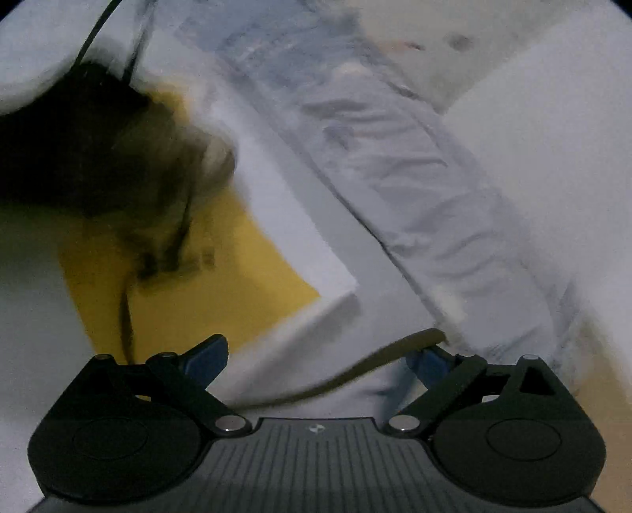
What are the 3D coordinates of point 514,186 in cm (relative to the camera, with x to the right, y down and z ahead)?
(83.0, -33.8, 100.2)

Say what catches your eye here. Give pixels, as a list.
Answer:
- dark shoe (103, 158)

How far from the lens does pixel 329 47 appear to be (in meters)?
0.732

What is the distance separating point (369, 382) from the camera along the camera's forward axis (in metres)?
0.312

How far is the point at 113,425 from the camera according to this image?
0.046 m

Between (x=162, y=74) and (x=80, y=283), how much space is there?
36.6 centimetres

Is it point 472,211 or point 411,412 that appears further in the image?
point 472,211

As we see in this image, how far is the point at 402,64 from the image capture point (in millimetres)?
968

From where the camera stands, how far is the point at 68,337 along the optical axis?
4.87 inches

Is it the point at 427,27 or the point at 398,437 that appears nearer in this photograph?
the point at 398,437

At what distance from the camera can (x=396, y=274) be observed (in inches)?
21.27

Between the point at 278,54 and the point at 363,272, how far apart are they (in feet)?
2.213

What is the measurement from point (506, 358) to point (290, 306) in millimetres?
623

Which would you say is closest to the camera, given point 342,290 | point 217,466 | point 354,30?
point 217,466

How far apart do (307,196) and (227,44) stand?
514mm

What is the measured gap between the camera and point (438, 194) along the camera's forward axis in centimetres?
69.5

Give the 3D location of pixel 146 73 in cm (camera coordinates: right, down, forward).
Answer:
(-24.8, -28.5, 31.0)

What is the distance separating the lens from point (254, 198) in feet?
1.070
